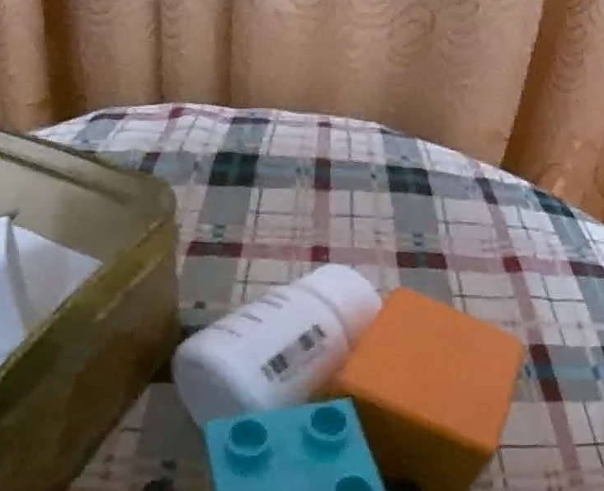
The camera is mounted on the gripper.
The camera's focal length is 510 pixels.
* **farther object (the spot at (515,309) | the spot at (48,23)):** the spot at (48,23)
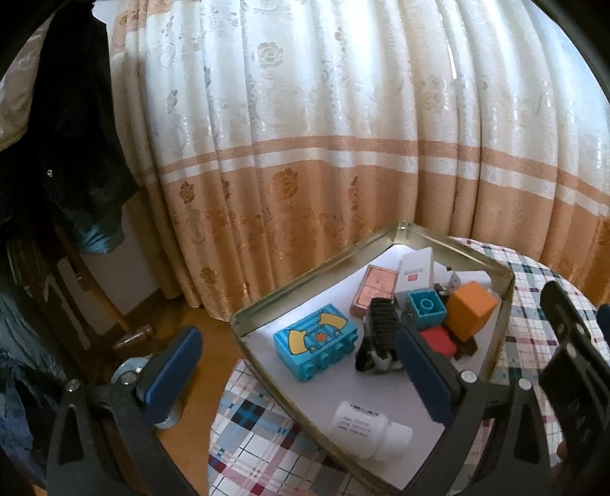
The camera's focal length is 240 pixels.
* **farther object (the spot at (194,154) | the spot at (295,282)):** the spot at (194,154)
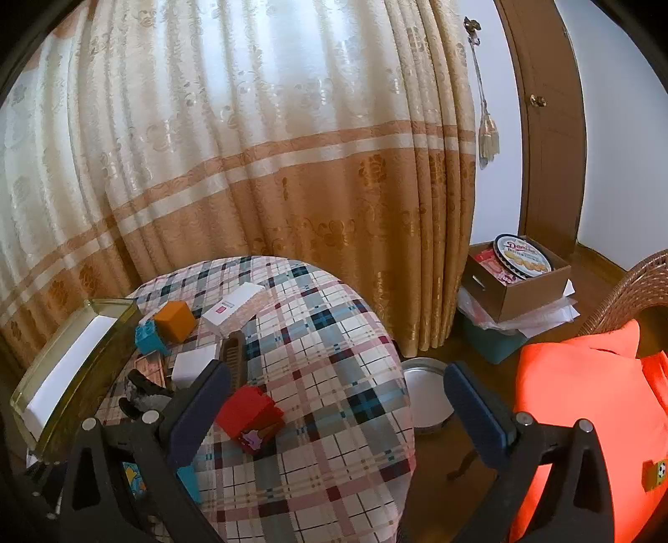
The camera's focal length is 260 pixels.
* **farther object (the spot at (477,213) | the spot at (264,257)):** the spot at (477,213)
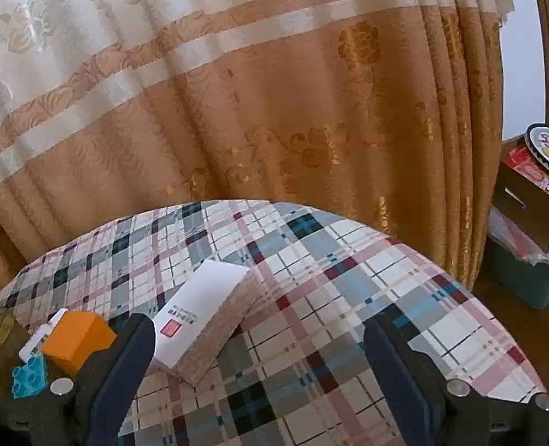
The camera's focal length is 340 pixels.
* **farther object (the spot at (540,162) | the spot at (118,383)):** the spot at (540,162)
